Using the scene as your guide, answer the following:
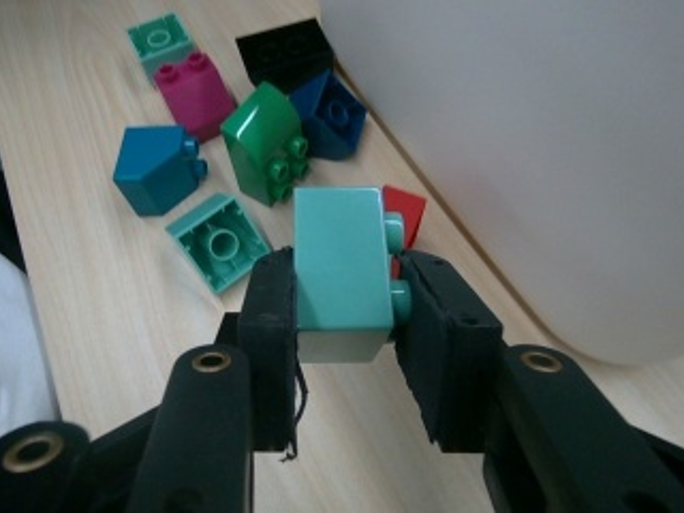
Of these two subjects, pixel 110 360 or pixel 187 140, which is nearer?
pixel 110 360

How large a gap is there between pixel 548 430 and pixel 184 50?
266 mm

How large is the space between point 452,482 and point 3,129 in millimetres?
297

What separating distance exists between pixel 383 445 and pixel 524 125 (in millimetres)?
125

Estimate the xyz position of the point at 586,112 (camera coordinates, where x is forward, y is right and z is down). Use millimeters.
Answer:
(130, 66, -39)

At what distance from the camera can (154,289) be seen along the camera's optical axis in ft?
0.69

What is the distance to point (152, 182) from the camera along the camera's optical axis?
8.17 inches

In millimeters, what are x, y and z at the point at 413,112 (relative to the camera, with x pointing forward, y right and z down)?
(209, 31, -64)

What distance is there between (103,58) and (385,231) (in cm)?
27.0

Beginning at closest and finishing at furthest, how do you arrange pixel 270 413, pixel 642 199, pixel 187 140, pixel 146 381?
pixel 270 413, pixel 642 199, pixel 146 381, pixel 187 140

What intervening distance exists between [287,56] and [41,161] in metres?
0.15

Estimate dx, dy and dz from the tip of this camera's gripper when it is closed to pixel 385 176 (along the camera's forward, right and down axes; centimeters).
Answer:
(12.7, 2.2, -4.7)

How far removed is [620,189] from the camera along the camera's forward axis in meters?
0.13

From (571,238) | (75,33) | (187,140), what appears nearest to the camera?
(571,238)

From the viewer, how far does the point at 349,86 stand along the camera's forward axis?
26.8 cm

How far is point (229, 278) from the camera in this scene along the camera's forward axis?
20.5 centimetres

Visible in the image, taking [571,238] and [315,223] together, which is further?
[571,238]

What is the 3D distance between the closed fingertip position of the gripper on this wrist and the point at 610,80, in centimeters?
8.3

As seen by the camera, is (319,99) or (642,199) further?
(319,99)

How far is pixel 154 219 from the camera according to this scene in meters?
0.23

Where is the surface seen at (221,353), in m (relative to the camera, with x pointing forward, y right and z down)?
(0.070, -0.018, 0.015)

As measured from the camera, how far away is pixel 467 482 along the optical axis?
0.572 feet

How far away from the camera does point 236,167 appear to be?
21.3 centimetres

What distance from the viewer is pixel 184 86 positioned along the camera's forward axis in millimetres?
231

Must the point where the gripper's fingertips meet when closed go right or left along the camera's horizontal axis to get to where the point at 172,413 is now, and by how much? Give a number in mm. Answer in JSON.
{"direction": "left", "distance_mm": 21}

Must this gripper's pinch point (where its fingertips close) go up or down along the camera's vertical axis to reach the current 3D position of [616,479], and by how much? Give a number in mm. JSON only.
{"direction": "down", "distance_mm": 17}

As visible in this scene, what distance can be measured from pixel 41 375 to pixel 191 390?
195 mm
